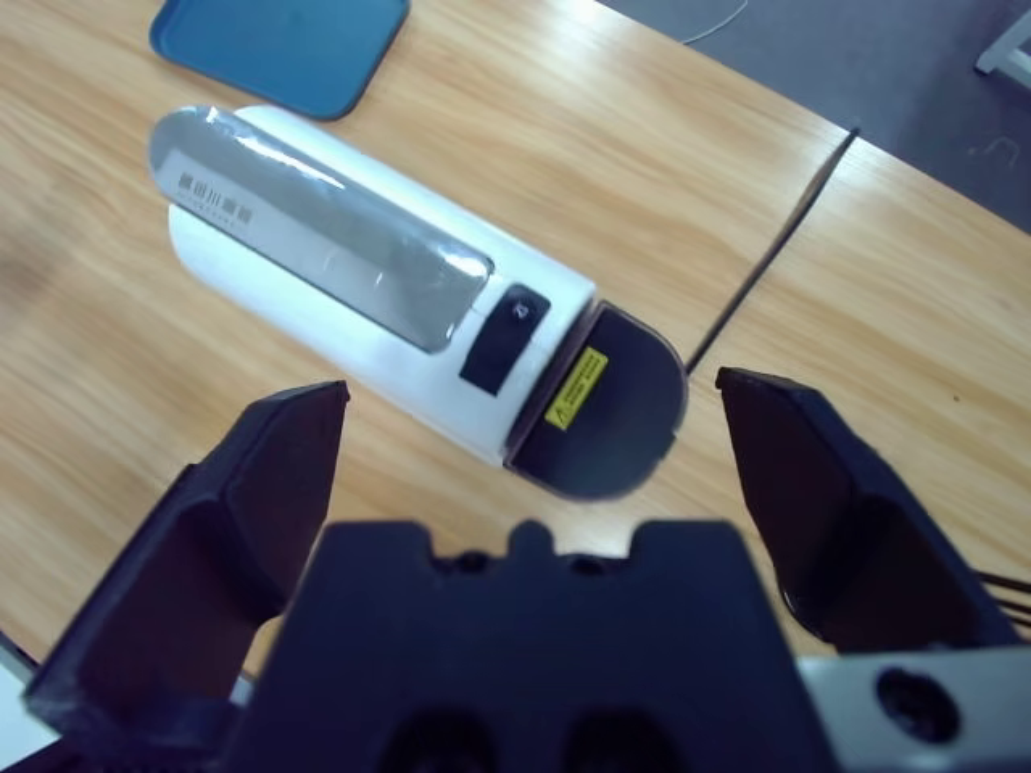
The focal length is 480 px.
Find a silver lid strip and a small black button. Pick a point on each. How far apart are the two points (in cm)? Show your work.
Silver lid strip: pixel (308, 218), depth ≈ 20.9 cm
Small black button: pixel (503, 337), depth ≈ 20.4 cm
Difference across the image ≈ 10.0 cm
Depth difference = 20.9 - 20.4 = 0.5 cm
Total distance = √(difference across the image² + depth difference²) = √(10.0² + 0.5²) = 10.0 cm
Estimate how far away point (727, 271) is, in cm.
42.5
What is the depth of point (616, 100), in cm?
45.0
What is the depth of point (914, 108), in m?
1.236
